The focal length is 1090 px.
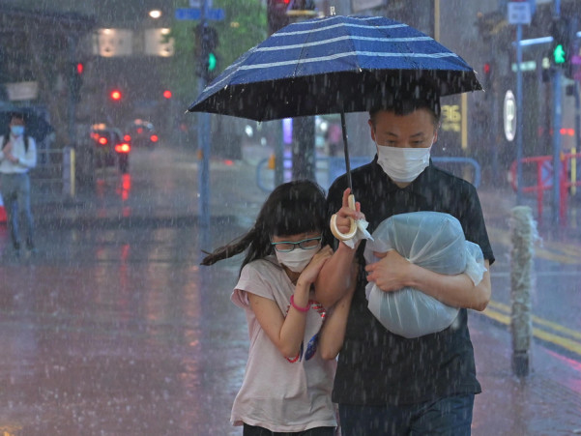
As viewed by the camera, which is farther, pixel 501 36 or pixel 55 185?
pixel 501 36

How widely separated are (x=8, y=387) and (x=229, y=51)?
116 ft

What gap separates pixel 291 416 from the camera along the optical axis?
3.43 metres

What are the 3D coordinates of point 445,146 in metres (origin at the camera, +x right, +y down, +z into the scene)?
(3.92, -1.81, 27.69)

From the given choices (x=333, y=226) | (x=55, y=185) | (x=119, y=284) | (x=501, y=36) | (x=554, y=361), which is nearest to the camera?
(x=333, y=226)

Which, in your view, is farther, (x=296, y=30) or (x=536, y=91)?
(x=536, y=91)

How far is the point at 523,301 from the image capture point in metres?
7.14

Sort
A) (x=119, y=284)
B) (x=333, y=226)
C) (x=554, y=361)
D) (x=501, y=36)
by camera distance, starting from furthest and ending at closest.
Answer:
(x=501, y=36)
(x=119, y=284)
(x=554, y=361)
(x=333, y=226)

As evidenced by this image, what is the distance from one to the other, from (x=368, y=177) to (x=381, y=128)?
0.17 meters

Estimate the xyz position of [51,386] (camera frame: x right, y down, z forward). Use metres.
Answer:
(-1.52, 1.07, 6.94)

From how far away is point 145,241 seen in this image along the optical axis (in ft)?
50.7

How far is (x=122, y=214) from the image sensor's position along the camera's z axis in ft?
65.6

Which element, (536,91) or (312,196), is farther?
(536,91)

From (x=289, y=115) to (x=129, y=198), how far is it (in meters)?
20.8

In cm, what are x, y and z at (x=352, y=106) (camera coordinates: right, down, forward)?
(22, -39, 383)

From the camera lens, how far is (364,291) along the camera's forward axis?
3.34 m

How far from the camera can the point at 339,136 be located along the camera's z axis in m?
39.9

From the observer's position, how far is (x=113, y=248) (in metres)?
14.5

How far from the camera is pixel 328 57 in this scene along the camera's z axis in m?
3.32

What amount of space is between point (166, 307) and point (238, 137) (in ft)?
124

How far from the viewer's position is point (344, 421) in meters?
3.34

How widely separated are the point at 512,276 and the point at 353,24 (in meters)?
3.98

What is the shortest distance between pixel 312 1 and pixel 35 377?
11.3 ft
